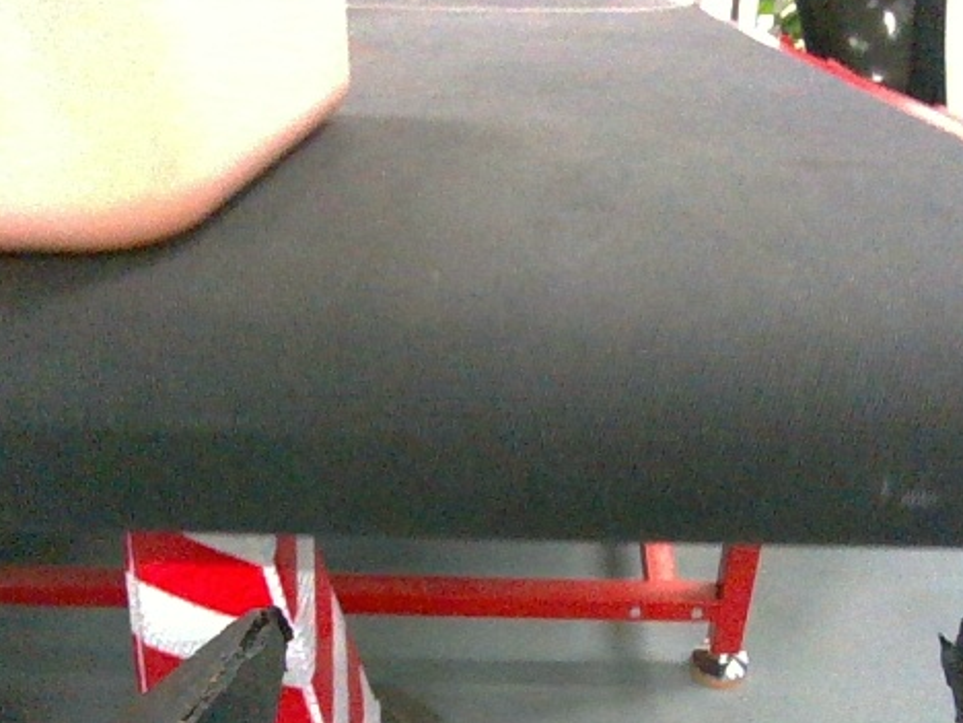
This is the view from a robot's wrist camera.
1. By how much should the gripper move forward to bring its tips level with the box @ <95, 77>? Use a full sentence.
In the gripper's forward direction, the gap from the tips to the box @ <95, 77> measures 17.7 cm.
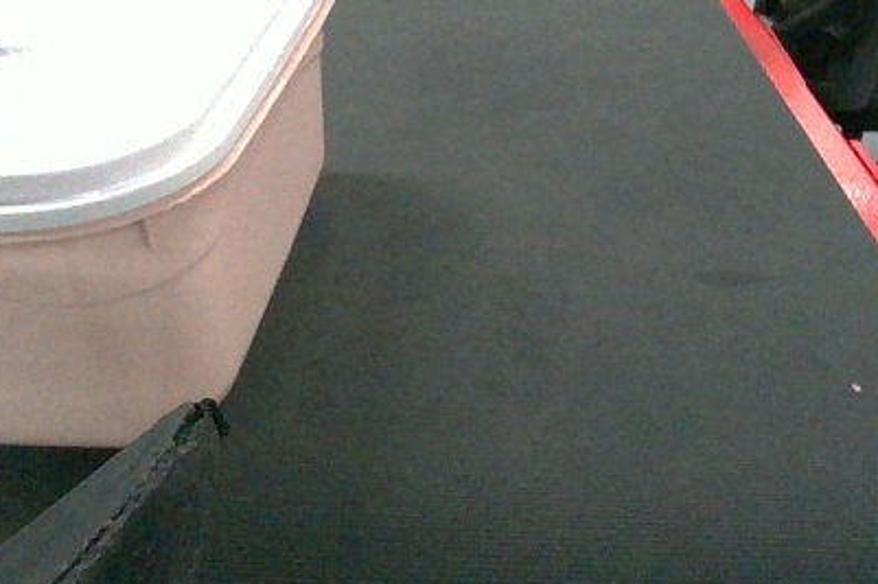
2. By how much should the gripper move forward to bring its tips level with the box @ <62, 285>? Use a full sentence.
In the gripper's forward direction, the gap from the tips to the box @ <62, 285> measures 18.2 cm.
